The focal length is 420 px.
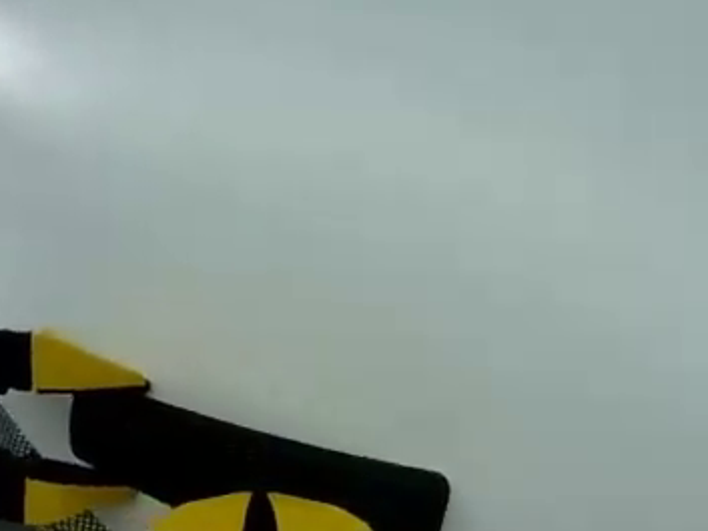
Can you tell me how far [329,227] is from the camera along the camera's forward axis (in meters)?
0.123

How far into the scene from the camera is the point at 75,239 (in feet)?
0.518

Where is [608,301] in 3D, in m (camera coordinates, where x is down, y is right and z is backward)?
(0.007, 0.067, -0.096)

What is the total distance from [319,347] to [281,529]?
0.051 m

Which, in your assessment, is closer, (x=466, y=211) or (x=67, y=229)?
(x=466, y=211)

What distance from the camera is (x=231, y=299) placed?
0.125 m

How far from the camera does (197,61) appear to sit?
16.7 cm

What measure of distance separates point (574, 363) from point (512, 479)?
0.105ft

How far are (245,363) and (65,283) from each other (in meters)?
0.101

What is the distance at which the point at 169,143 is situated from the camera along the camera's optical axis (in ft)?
0.509

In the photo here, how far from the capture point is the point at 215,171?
143mm

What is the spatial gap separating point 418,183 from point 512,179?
0.091 feet

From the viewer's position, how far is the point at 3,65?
0.881ft

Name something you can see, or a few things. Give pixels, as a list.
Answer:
- remote [267,473]

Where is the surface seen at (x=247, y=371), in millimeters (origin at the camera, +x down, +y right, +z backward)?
(31, -30, -117)

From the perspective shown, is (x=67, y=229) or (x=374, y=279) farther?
(x=67, y=229)

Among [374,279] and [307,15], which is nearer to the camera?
[374,279]

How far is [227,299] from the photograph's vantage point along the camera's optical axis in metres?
0.125
